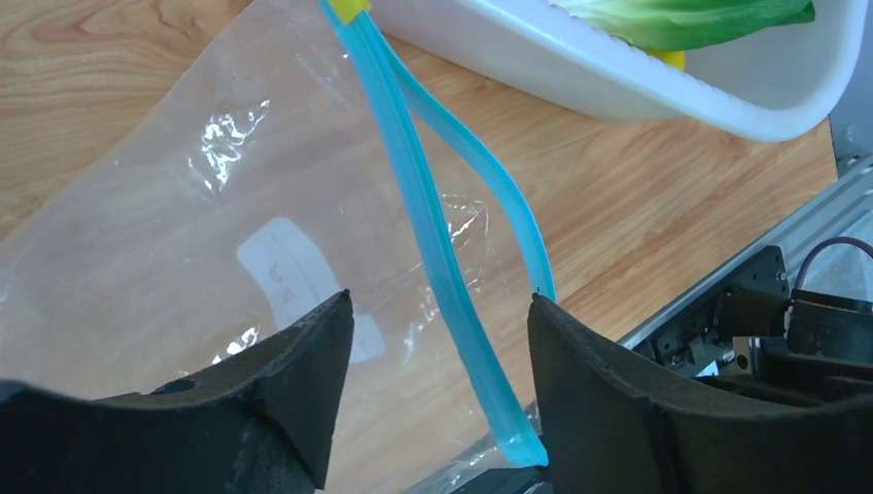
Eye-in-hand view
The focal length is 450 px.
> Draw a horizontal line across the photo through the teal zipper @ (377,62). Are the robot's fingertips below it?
Yes.
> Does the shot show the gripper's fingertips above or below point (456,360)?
Above.
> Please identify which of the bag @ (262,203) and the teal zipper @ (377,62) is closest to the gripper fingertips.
The teal zipper.
